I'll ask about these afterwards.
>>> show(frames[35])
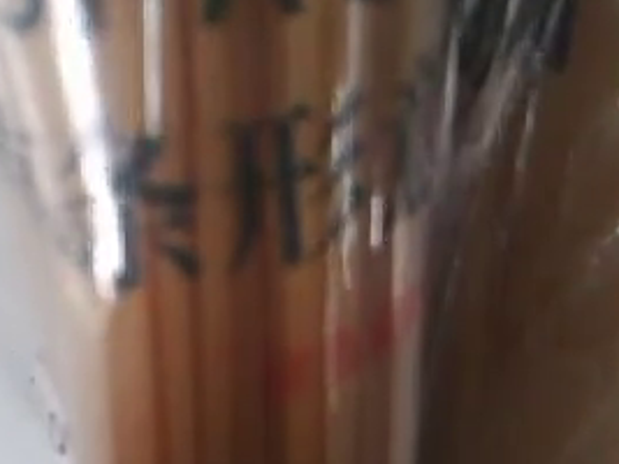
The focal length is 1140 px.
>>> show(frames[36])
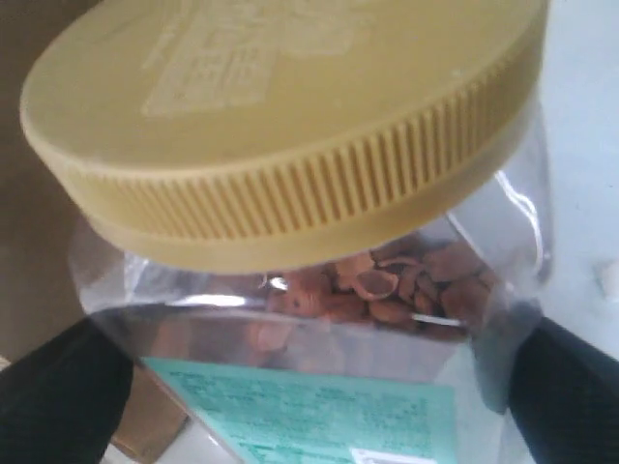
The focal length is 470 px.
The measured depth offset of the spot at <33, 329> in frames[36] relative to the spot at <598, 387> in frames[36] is 4.9 cm.
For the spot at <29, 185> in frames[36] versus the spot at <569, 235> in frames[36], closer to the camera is the spot at <29, 185> in frames[36].
